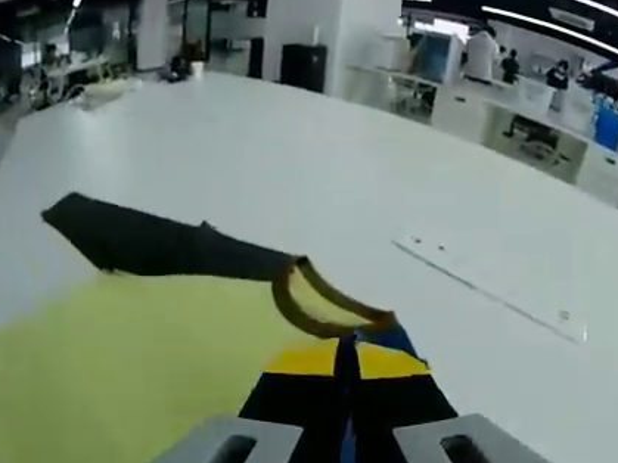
Of pixel 550,165 and pixel 193,246, the camera is closer to pixel 193,246.
Pixel 331,87 sits 8.7 ft from the camera.
From where the picture was taken, pixel 217,0 is about 18.3 ft away.
As for pixel 491,42 and pixel 518,205, the farther away is pixel 491,42.
From where the picture was taken, pixel 575,129 is about 4.7 ft away.
Pixel 550,165 and pixel 193,246 sit about 13.5 ft from each other.
